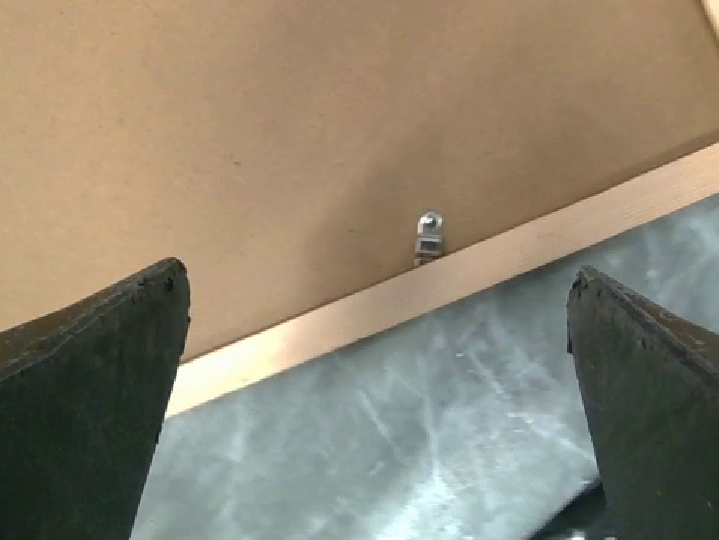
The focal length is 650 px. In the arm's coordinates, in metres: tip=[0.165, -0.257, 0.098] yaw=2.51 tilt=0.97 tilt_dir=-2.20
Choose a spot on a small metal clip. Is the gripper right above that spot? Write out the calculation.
Small metal clip: pixel (427, 233)
Where the gripper would land: (388, 268)
Error right in the picture ≈ 0.013 m
Error up in the picture ≈ 0.012 m
Picture right, in the arm's axes = (cos(yaw), sin(yaw)) = (cos(2.51), sin(2.51)) = (-0.807, 0.590)
Picture up, in the arm's axes = (-sin(yaw), cos(yaw)) = (-0.590, -0.807)
Move = error right × picture right + error up × picture up = 0.013 × (-0.807, 0.590) + 0.012 × (-0.590, -0.807) = (-0.018, -0.002) m
New position = tip + move = (0.165, -0.257) + (-0.018, -0.002) = (0.147, -0.259) m
Distance to move = √((-0.018)² + (-0.002)²) = 0.018 m
Lined up (within 0.02 m)? 0.018 < 0.02, so yes
